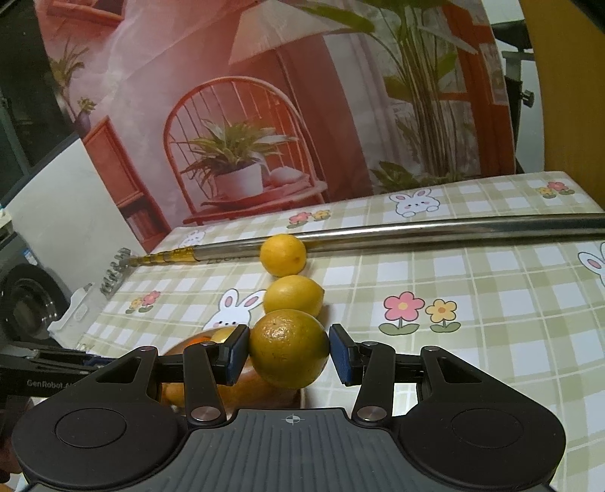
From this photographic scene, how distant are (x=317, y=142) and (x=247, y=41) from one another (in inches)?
11.70

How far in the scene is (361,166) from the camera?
2.053ft

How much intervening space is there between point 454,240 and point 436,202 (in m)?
0.10

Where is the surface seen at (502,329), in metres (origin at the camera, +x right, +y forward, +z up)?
(0.182, 0.189, -0.055)

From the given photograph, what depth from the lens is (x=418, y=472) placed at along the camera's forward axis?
37mm

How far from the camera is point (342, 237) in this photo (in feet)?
1.14

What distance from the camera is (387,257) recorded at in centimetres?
32.3

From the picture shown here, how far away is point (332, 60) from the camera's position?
1.564 feet

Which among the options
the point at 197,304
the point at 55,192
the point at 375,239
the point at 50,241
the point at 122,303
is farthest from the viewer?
the point at 50,241

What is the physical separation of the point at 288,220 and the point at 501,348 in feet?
1.30

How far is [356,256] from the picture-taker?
0.35 meters

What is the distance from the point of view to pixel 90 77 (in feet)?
1.83

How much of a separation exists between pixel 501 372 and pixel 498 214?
0.23 meters

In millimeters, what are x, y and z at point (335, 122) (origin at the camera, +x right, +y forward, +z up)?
(101, 571, 319)

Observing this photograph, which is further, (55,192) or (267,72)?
(55,192)

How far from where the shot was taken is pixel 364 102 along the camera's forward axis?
20.64 inches

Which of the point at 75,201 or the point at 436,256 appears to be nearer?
the point at 436,256

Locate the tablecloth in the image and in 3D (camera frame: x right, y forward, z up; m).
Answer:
(492, 295), at (0.192, 0.219, -0.029)
